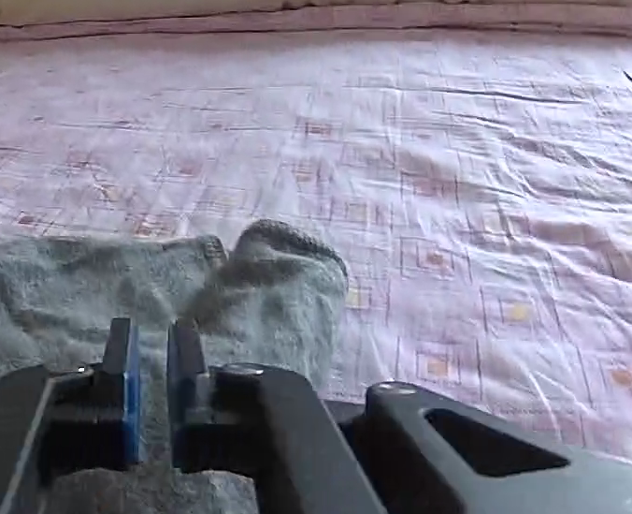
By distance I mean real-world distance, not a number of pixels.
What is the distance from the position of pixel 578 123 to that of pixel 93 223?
1.198 feet

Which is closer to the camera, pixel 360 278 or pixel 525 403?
pixel 525 403

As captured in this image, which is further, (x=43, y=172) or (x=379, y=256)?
(x=43, y=172)

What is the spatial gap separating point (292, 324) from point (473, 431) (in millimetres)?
173

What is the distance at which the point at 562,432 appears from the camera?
0.239m

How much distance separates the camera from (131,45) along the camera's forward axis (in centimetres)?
78.9

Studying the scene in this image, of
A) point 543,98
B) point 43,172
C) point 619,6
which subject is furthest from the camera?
point 619,6

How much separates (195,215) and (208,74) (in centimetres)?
30.7

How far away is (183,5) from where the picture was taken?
83.1 cm

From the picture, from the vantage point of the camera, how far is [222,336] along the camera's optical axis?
245 mm

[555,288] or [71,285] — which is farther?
[555,288]

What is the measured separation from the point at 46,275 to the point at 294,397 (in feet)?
0.711

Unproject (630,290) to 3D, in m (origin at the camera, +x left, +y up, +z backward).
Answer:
(-0.152, -0.019, -0.312)

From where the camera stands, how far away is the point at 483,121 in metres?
0.513

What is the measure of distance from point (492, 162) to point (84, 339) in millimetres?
302

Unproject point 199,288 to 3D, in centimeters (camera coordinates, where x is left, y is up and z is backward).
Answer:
(4.6, -1.3, -27.6)

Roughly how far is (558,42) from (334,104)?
1.147ft

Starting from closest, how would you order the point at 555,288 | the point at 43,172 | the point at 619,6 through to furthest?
the point at 555,288 < the point at 43,172 < the point at 619,6

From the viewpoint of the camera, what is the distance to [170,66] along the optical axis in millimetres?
694

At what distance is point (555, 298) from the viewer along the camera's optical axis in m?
0.310

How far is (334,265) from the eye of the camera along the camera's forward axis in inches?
11.44

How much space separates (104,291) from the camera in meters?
0.272

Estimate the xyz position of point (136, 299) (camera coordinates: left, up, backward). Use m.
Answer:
(0.069, -0.017, -0.265)
